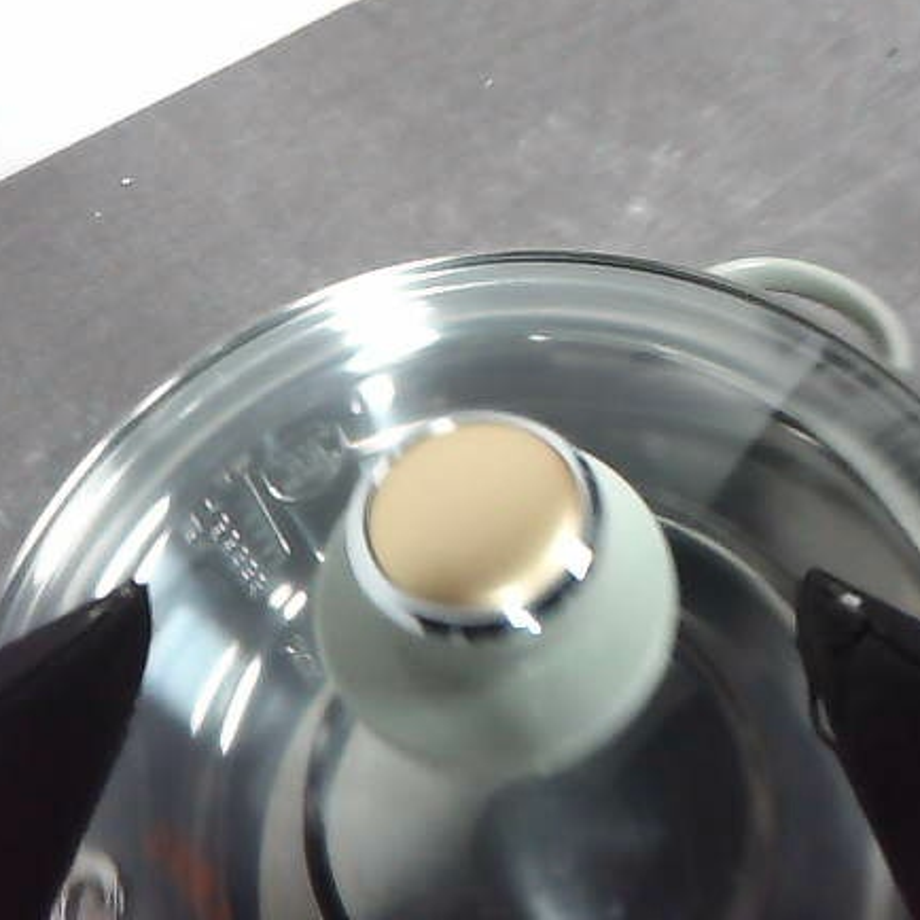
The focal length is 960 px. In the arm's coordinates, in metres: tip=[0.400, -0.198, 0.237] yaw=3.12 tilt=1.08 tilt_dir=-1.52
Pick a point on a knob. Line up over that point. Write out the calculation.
Knob: pixel (490, 594)
Where the gripper would land: (516, 752)
Offset right in the image ≈ -0.001 m
Offset up in the image ≈ 0.018 m
Image right, in the arm's axes = (cos(yaw), sin(yaw)) = (cos(3.12), sin(3.12)) = (-1.000, 0.022)
Image up, in the arm's axes = (-sin(yaw), cos(yaw)) = (-0.022, -1.000)
Move = offset right × image right + offset up × image up = -0.001 × (-1.000, 0.022) + 0.018 × (-0.022, -1.000) = (0.001, -0.018) m
Goal = tip + move = (0.400, -0.198) + (0.001, -0.018) = (0.401, -0.216) m
Distance to move = √(0.001² + (-0.018)²) = 0.018 m
Lined up before the move (within 0.02 m)? 0.018 < 0.02, so yes
